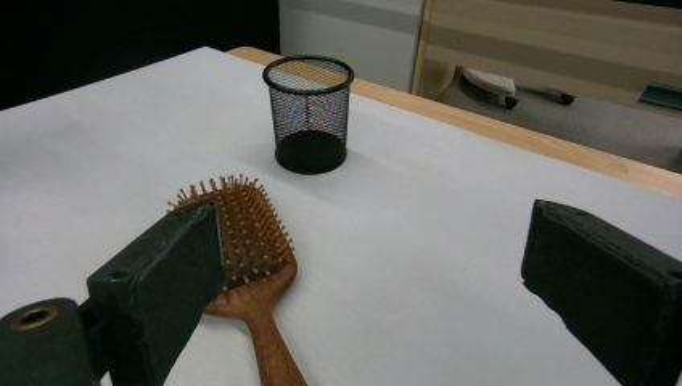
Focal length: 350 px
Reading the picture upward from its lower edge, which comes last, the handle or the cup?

the cup

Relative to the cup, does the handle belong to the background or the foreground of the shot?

the foreground

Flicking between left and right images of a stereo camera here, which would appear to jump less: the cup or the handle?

the cup

